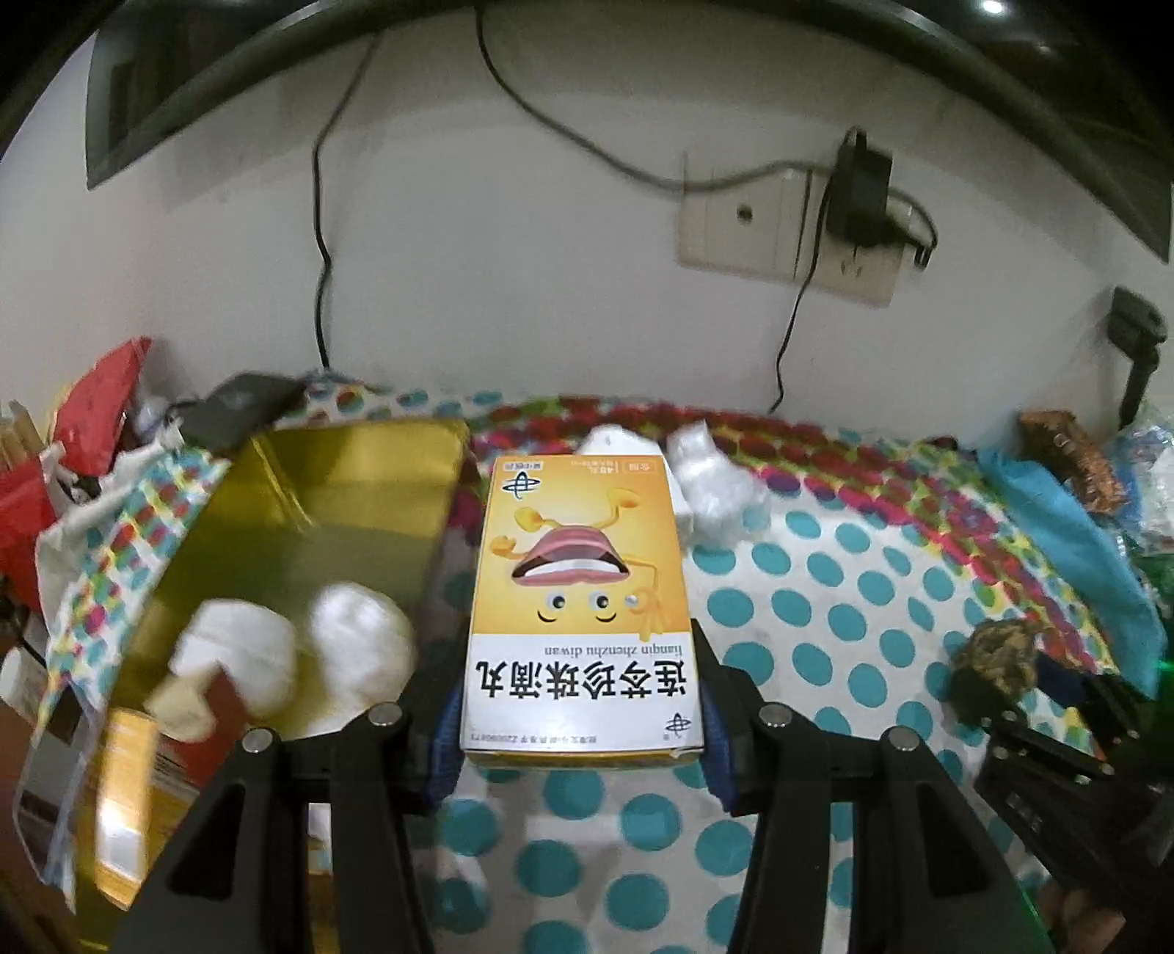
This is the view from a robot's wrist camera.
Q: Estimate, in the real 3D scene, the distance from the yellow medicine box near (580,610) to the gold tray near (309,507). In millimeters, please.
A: 238 millimeters
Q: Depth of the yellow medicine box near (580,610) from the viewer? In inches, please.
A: 4.0 inches
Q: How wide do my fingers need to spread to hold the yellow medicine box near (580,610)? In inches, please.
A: 2.0 inches
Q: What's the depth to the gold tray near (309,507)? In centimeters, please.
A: 25.8 centimeters
